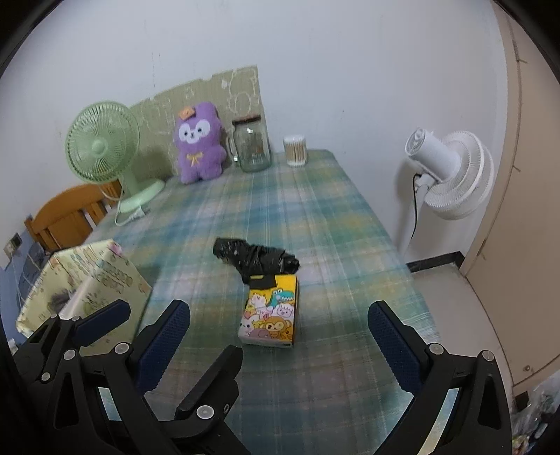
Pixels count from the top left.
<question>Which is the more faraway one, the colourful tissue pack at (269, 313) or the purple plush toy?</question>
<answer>the purple plush toy</answer>
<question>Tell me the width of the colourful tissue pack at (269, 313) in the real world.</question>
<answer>2.0 inches</answer>
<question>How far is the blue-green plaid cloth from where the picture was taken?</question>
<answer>5.9 inches</answer>
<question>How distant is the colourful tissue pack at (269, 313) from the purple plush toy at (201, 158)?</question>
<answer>17.9 inches</answer>
